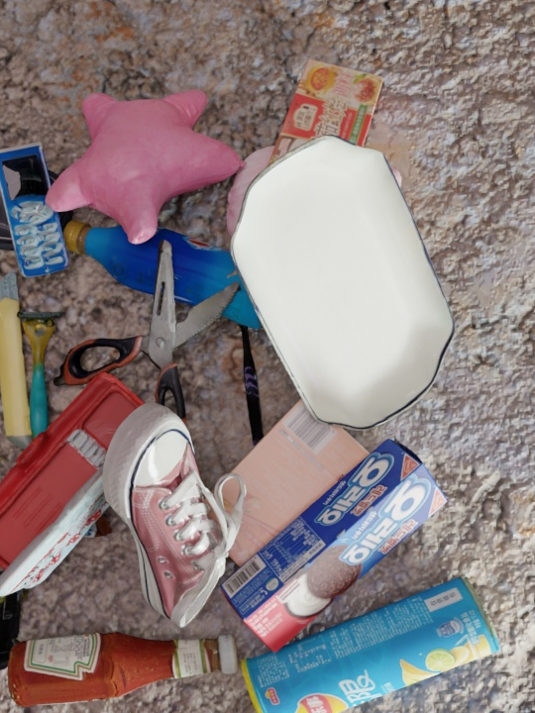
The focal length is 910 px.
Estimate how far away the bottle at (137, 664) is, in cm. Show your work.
Edges: (8, 674), (237, 654)
Real size across the view: about 20.9 cm
Size in the image = sqrt((237 - 8)^2 + (674 - 654)^2) = 230 px
Depth = focal length * real size / size in the image = 910 * 20.9 / 230 = 82.7 cm
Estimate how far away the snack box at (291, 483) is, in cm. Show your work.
Edges: (229, 556), (358, 441)
Real size across the view: about 15.8 cm
Size in the image = sqrt((358 - 229)^2 + (556 - 441)^2) = 173 px
Depth = focal length * real size / size in the image = 910 * 15.8 / 173 = 83.1 cm
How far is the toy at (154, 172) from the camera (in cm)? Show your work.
Edges: (61, 172), (237, 171)
Real size across the view: about 16.4 cm
Size in the image = sqrt((237 - 61)^2 + (172 - 171)^2) = 176 px
Depth = focal length * real size / size in the image = 910 * 16.4 / 176 = 84.8 cm
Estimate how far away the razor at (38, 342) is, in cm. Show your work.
Edges: (39, 312), (36, 436)
Real size across the view: about 12.0 cm
Size in the image = sqrt((39 - 36)^2 + (436 - 312)^2) = 124 px
Depth = focal length * real size / size in the image = 910 * 12.0 / 124 = 88.1 cm
